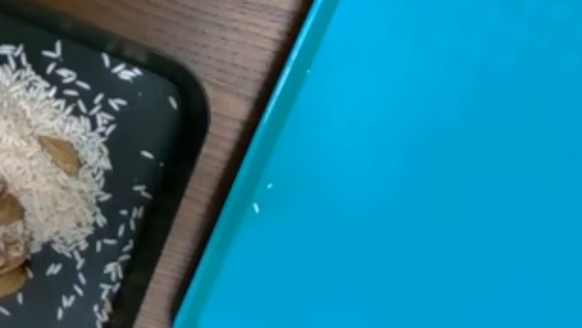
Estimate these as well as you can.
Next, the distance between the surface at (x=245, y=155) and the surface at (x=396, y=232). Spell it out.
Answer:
ninety-six millimetres
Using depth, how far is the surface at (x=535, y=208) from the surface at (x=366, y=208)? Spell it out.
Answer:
ninety-nine millimetres
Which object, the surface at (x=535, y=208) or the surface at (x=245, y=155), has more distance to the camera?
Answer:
the surface at (x=535, y=208)
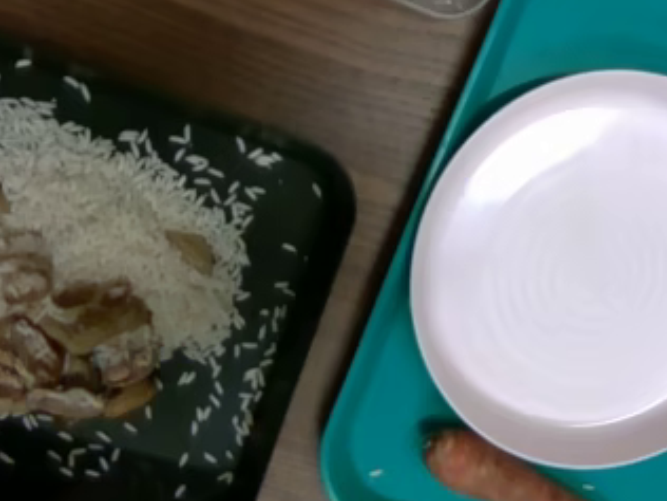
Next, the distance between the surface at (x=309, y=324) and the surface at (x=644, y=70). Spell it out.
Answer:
one hundred ninety-two millimetres
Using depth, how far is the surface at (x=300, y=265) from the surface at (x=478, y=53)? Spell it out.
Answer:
one hundred twenty-two millimetres
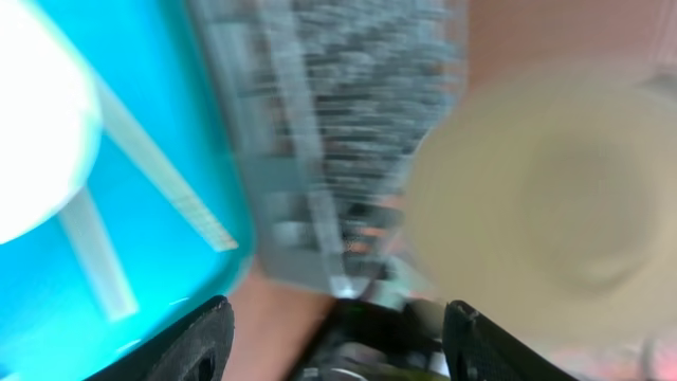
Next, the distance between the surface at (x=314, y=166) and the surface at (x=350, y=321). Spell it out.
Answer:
two hundred ninety-four millimetres
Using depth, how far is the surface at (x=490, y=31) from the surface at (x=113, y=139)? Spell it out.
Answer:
seven hundred forty-eight millimetres
